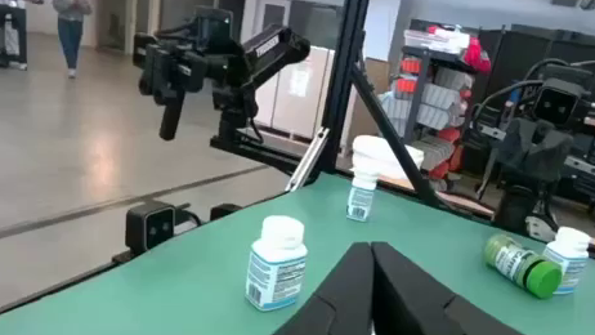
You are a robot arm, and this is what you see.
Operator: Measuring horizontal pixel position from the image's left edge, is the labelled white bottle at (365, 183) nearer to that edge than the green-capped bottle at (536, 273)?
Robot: yes
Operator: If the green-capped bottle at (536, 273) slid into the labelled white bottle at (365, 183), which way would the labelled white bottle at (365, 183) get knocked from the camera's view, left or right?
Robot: left
